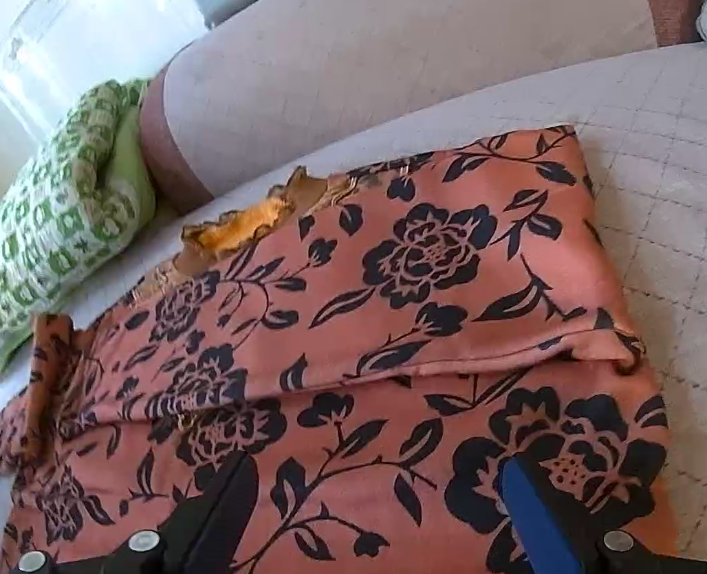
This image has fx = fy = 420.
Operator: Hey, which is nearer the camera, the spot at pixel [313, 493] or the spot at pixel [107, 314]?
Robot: the spot at pixel [313, 493]
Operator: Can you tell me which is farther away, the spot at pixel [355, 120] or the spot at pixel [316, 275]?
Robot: the spot at pixel [355, 120]
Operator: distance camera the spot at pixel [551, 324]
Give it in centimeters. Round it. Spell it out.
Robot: fourteen centimetres
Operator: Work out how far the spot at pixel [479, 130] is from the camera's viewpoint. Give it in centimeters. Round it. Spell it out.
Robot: thirty-one centimetres
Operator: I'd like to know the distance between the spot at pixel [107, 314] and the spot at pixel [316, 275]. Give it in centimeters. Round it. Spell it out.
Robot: twenty-nine centimetres
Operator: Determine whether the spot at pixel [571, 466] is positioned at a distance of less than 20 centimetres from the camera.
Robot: yes
